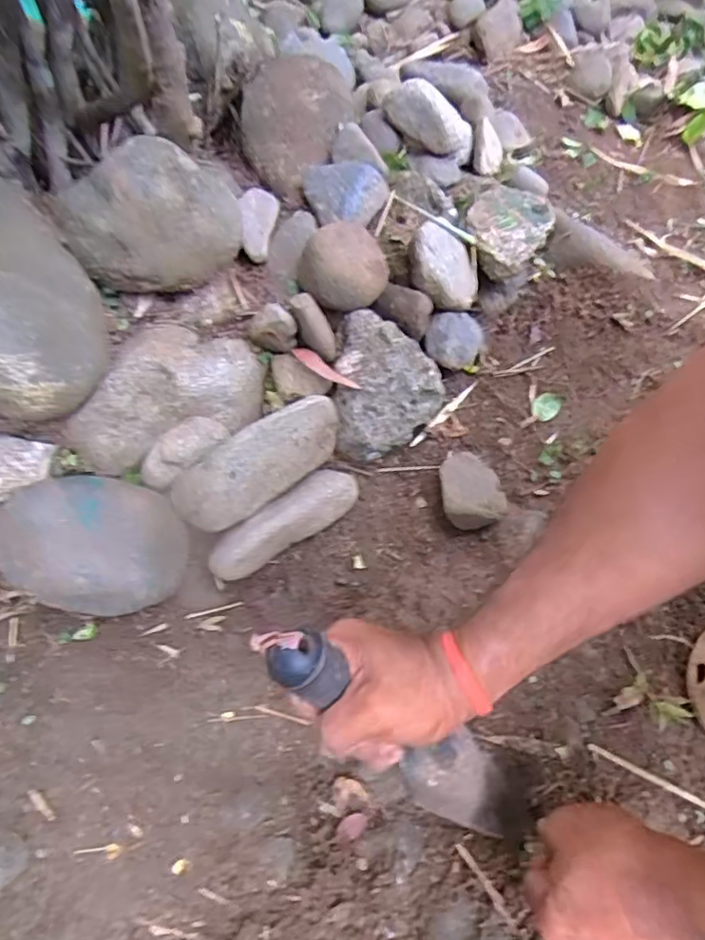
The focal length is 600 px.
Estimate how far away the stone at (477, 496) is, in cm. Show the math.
Edges: (469, 452), (469, 531)
Physical span ~ 7.6 cm
Apparent span = 531 - 452 = 79 px
Depth = focal length * physical span / apparent span = 600 * 7.6 / 79 = 57.7 cm
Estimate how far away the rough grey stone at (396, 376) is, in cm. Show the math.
Edges: (369, 309), (369, 462)
Physical span ~ 15.1 cm
Apparent span = 462 - 309 = 153 px
Depth = focal length * physical span / apparent span = 600 * 15.1 / 153 = 59.2 cm
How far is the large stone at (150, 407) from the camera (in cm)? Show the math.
Edges: (64, 441), (261, 364)
Physical span ~ 19.7 cm
Apparent span = sqrt((261 - 64)**2 + (441 - 364)**2) = 212 px
Depth = focal length * physical span / apparent span = 600 * 19.7 / 212 = 55.8 cm
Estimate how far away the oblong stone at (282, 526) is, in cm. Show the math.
Edges: (212, 574), (355, 477)
Physical span ~ 15.9 cm
Apparent span = sqrt((355 - 212)**2 + (574 - 477)**2) = 173 px
Depth = focal length * physical span / apparent span = 600 * 15.9 / 173 = 55.1 cm
